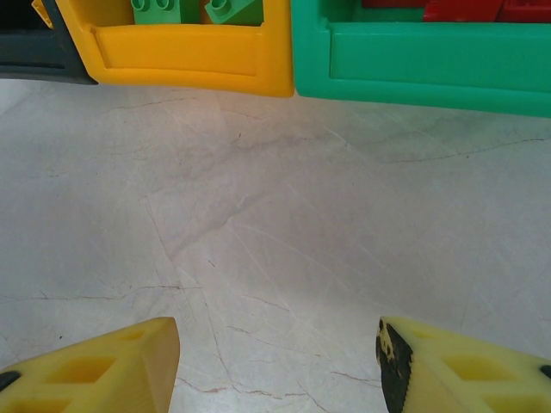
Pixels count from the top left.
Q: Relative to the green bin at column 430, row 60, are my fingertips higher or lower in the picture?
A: The fingertips are lower in the picture.
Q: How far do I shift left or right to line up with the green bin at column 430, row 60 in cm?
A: The side offset from the fingertips to the green bin at column 430, row 60 works out to 5.5cm to the right.
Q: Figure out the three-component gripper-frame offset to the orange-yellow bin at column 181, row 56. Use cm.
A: For the tool tip to get to the orange-yellow bin at column 181, row 56, move it 4.5cm to the left, 6.6cm up and 10.6cm forward.
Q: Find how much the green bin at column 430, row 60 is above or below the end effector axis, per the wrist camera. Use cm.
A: Aligning the fingers with the green bin at column 430, row 60, as seen in the wrist camera, takes a vertical move of 6.7cm up.
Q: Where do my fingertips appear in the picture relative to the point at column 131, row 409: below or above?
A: The fingertips appear above the point at column 131, row 409 in the picture.
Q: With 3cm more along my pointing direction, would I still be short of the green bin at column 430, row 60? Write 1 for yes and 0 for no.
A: 1
